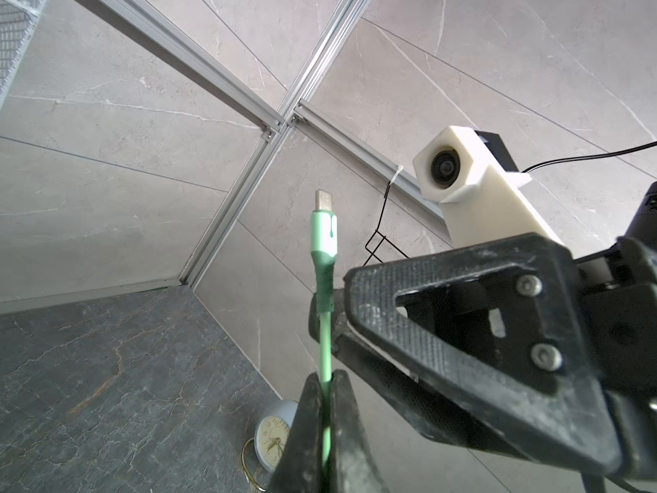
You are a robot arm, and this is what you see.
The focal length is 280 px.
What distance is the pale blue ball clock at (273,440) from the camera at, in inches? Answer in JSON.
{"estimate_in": 16.6}
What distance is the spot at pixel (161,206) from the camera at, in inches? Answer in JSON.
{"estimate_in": 20.3}
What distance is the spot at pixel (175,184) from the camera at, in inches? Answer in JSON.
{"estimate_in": 20.1}
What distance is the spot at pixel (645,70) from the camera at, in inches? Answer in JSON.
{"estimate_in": 16.0}
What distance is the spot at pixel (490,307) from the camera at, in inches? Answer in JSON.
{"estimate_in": 3.8}
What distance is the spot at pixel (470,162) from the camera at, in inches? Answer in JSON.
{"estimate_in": 5.3}
